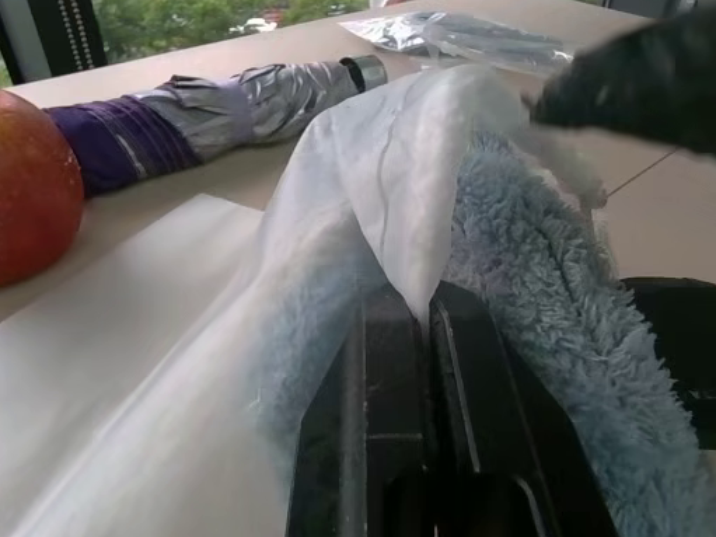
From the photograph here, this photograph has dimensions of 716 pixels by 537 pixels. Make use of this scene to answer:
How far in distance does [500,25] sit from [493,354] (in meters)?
0.60

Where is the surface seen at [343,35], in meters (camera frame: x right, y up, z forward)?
(-0.014, 0.233, 0.551)

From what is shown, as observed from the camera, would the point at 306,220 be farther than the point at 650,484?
Yes

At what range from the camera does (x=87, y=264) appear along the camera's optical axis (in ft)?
0.86

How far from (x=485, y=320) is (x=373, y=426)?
0.02m

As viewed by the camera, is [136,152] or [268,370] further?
[136,152]

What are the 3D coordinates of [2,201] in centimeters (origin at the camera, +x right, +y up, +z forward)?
(-13.9, 2.6, 21.5)

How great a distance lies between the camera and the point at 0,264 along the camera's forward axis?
22.7cm

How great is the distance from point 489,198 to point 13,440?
0.18m

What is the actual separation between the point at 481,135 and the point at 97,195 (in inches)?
10.43

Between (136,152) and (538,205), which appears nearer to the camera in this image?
(538,205)

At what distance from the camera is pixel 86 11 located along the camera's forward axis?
2.342 ft

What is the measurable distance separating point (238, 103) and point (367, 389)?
0.28 metres

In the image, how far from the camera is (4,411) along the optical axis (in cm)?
19.6

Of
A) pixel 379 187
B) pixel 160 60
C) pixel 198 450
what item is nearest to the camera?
pixel 379 187

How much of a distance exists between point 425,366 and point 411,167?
47 millimetres

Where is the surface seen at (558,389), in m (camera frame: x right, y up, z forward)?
(0.032, -0.019, 0.087)

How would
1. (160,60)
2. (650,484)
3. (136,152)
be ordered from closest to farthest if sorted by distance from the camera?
(650,484) < (136,152) < (160,60)

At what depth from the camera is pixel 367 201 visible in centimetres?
10.9

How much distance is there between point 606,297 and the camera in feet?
0.30

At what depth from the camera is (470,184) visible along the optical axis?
0.338 ft

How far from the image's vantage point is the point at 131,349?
0.22 m

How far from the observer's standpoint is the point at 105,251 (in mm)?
272
